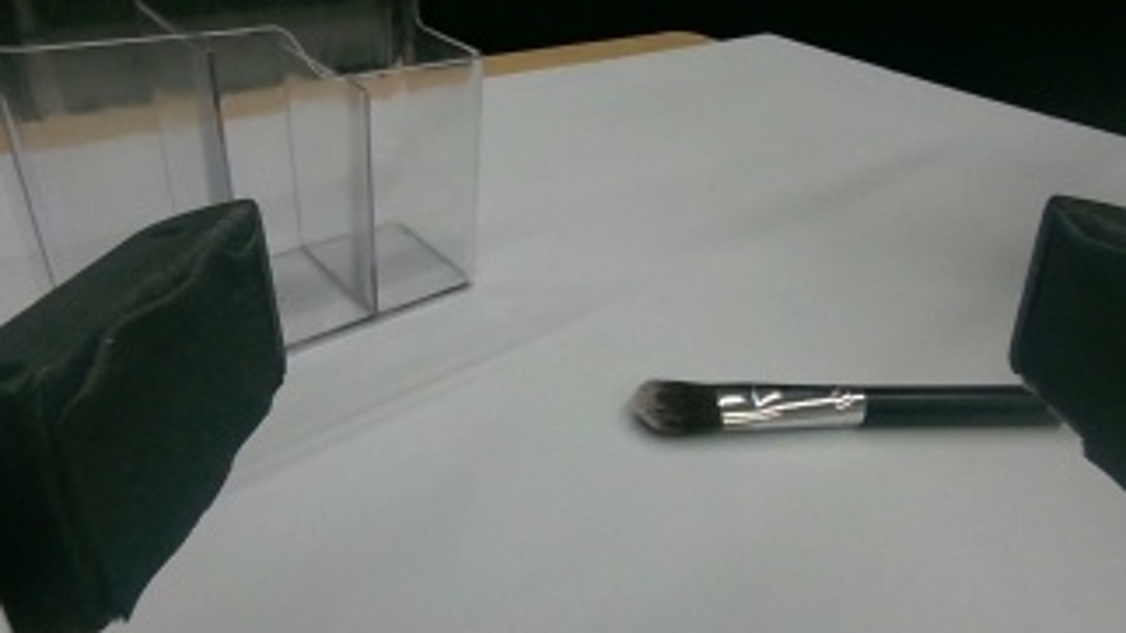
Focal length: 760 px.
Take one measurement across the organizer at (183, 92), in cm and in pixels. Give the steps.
Real size ≈ 12.3 cm
Edges: (15, 171), (477, 151)
Size in pixels = √((477 - 15)² + (171 - 151)²) = 462 px
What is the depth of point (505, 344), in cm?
25.2
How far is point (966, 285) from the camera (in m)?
0.323
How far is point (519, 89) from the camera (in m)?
0.494
